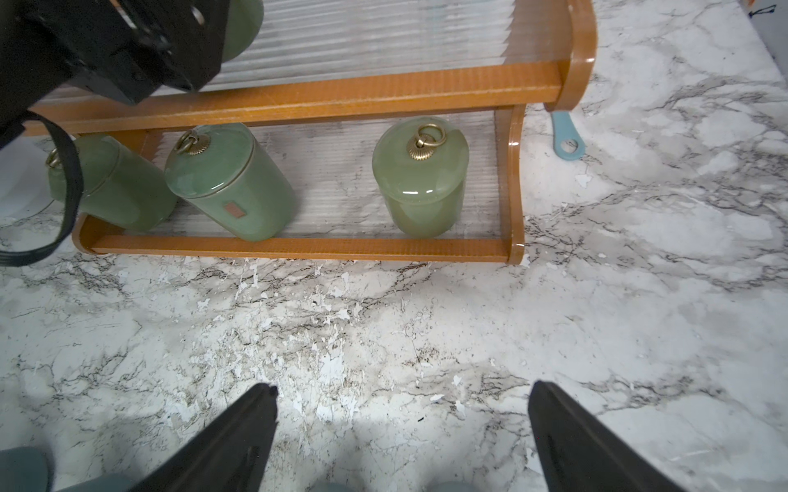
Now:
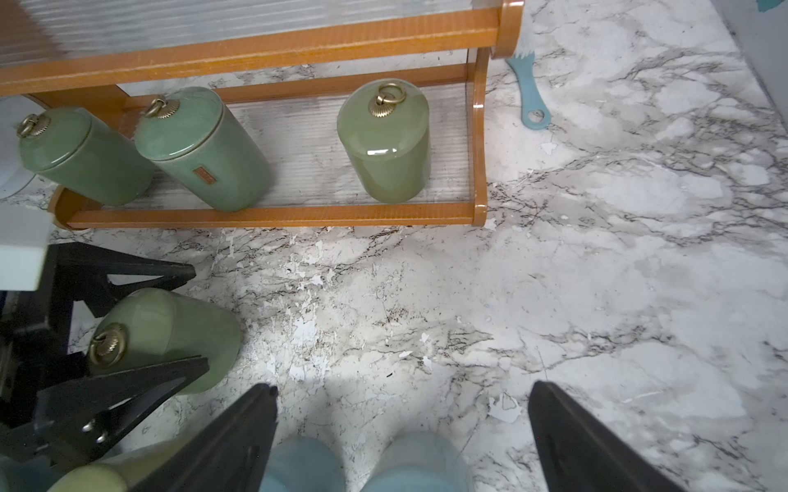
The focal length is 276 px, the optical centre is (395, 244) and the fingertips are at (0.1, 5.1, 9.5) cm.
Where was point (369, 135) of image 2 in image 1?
[405, 176]
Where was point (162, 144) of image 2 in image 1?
[192, 180]
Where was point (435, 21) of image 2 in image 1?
[492, 74]
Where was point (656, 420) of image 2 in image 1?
[707, 481]
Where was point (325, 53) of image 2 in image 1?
[372, 105]
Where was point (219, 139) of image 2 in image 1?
[249, 175]
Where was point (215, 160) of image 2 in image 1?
[244, 195]
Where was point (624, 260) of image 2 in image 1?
[667, 304]
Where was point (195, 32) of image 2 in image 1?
[232, 78]
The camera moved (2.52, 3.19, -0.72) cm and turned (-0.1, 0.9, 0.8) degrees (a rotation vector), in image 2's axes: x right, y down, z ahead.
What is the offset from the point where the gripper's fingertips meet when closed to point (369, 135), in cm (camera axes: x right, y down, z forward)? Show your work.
Same point in image 1: (405, 176)
Lens distortion: small
Corrected for the turn = (405, 176) rotated by (0.1, -0.9, -0.8) degrees = (400, 175)
Disparity in y = 175 - 135 = 40 px
Pixels from centre = 175 - 244 = -69 px
Depth = (focal length * move down - pixels from centre * move ahead) / disparity = (276 * 3.19 - (-69) * (-0.72)) / 40 = (880.44 - 49.68) / 40 = 830.76 / 40 = 20.8 cm
Right of the camera: about -2.0 cm
Down from the camera: about -7.6 cm
Offset = (right, down, depth) - fingertips = (-2.0, -7.6, 20.8) - (0.1, 5.1, 9.5) = (-2.1, -12.7, 11.3) cm
Between the fingers? no
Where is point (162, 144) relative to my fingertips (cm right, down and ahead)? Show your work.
Same point in image 1: (192, 180)
Lens distortion: small
Corrected for the turn = (192, 180) rotated by (0.1, -0.9, -0.8) degrees = (184, 182)
Disparity in y = 182 - 144 = 38 px
Pixels from centre = 182 - 244 = -62 px
Depth = (focal length * move down - pixels from centre * move ahead) / disparity = (276 * 3.19 - (-62) * (-0.72)) / 38 = (880.44 - 44.64) / 38 = 835.8 / 38 = 22.0 cm
Right of the camera: about -18.7 cm
Down from the camera: about -7.5 cm
Offset = (right, down, depth) - fingertips = (-18.7, -7.5, 22.0) - (0.1, 5.1, 9.5) = (-18.8, -12.6, 12.5) cm
Between the fingers? no
